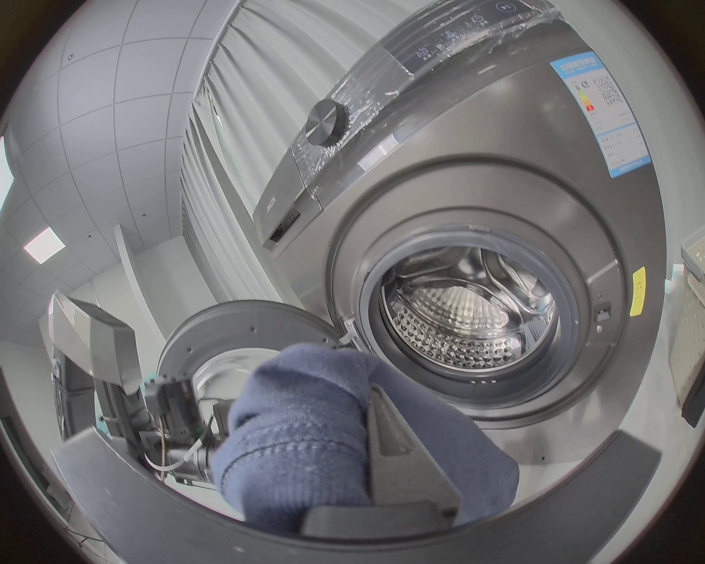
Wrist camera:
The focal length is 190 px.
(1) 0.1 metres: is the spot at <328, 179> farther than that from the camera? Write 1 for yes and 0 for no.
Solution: 1
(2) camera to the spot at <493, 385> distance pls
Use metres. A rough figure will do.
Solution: 0.27 metres
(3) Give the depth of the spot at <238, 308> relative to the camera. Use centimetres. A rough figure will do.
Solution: 30 centimetres
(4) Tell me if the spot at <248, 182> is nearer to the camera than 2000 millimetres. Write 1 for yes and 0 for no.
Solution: 1
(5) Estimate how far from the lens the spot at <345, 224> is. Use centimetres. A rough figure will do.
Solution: 26 centimetres
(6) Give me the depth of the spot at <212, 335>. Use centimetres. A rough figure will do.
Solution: 28 centimetres
